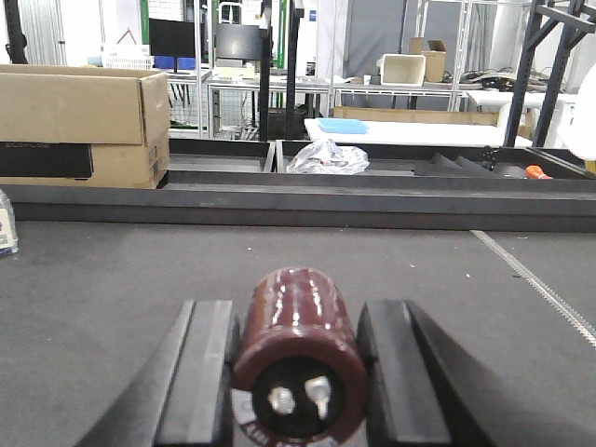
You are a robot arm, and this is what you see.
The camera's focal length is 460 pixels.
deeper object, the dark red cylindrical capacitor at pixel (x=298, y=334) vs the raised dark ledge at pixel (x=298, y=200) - the raised dark ledge
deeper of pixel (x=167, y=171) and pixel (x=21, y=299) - pixel (x=167, y=171)
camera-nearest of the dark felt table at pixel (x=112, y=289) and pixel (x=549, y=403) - pixel (x=549, y=403)
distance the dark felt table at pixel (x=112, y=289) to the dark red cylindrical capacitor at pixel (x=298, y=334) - 692mm
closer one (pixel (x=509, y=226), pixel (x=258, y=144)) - pixel (x=509, y=226)
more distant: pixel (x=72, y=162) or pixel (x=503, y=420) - pixel (x=72, y=162)
